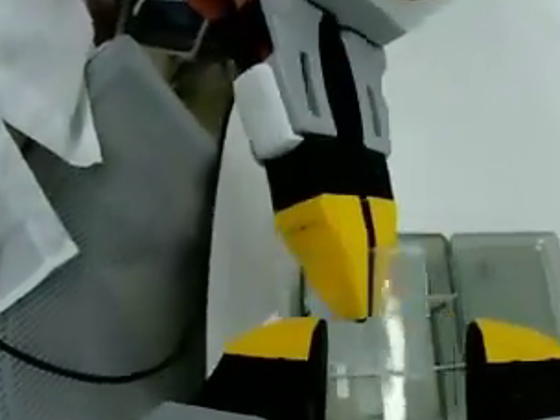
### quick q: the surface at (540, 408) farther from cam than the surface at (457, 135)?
no

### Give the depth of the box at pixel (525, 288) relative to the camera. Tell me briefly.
The box at pixel (525, 288) sits about 280 mm away.

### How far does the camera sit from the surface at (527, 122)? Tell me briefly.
About 386 mm from the camera.

